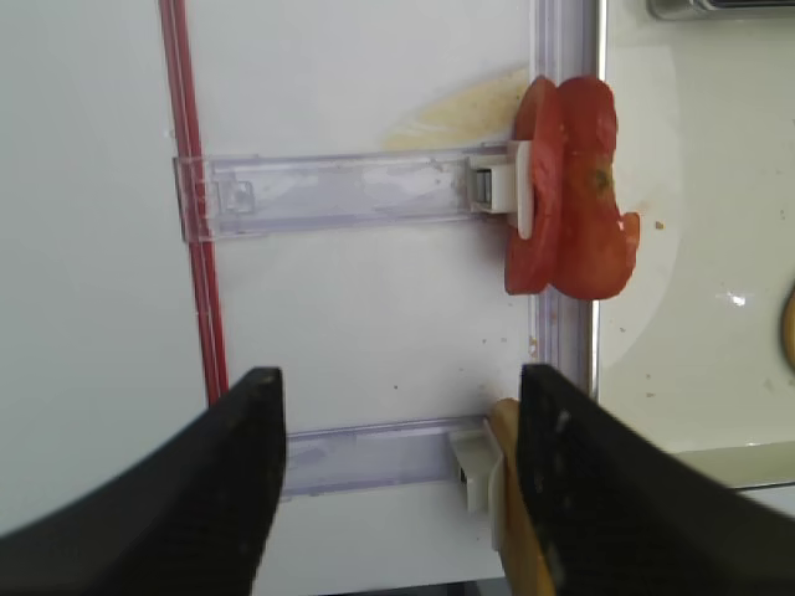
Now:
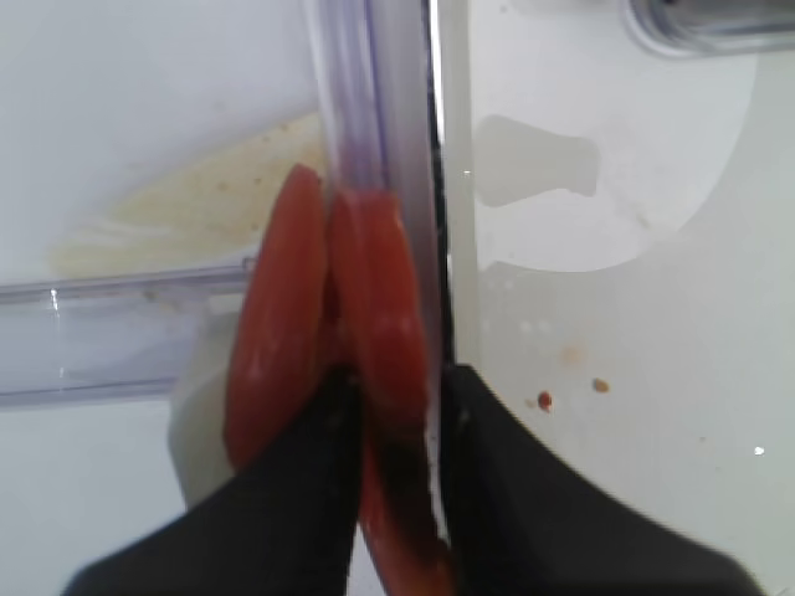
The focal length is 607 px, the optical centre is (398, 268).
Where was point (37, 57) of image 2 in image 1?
[403, 36]
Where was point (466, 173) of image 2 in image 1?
hidden
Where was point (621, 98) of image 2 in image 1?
[665, 67]
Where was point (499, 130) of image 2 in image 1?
[610, 80]
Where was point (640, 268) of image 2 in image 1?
[676, 156]
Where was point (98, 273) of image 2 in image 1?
[404, 150]
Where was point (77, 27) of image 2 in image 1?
[424, 23]
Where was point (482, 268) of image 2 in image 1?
hidden
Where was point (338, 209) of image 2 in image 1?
[568, 82]
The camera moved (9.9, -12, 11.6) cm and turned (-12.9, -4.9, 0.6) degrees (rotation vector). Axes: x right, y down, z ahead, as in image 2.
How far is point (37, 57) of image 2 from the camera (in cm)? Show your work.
In image 1: (403, 36)
Lens distortion: small
Corrected for the turn = (403, 36) rotated by (12.9, 4.9, -0.6) degrees = (456, -141)
Parallax in x = 456 - 37 = 419 px
Pixels from centre = 456 - 398 = 58 px
Depth = (focal length * move right - pixels from centre * move ahead) / parallax = (607 * 9.9 - 58 * 11.6) / 419 = (6009.3 - 672.8) / 419 = 5336.5 / 419 = 12.7 cm
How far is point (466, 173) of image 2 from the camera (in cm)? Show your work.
In image 1: hidden, so can't triangulate
Depth ≈ 14.0 cm
